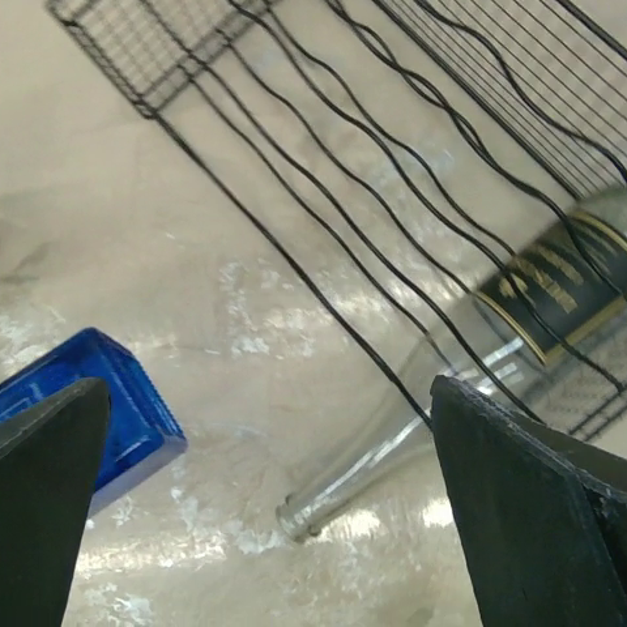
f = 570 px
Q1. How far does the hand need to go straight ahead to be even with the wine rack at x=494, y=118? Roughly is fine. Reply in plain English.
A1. To be level with the wine rack at x=494, y=118, the gripper must still advance 315 millimeters.

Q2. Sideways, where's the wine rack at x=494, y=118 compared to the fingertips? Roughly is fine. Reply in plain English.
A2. The horizontal offset in the image from the tool tip to the wine rack at x=494, y=118 is 167 millimeters right.

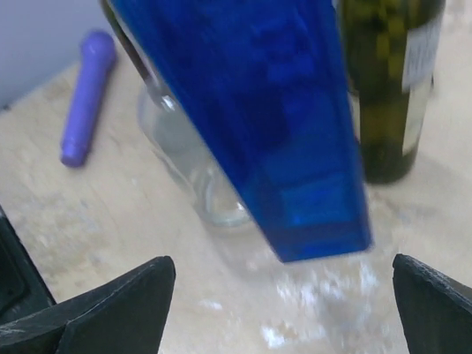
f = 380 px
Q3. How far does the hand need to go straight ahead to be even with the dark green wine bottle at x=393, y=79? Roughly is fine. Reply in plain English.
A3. To be level with the dark green wine bottle at x=393, y=79, the gripper must still advance 182 millimeters.

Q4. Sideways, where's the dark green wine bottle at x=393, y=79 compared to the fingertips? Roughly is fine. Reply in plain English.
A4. The horizontal offset in the image from the tool tip to the dark green wine bottle at x=393, y=79 is 83 millimeters right.

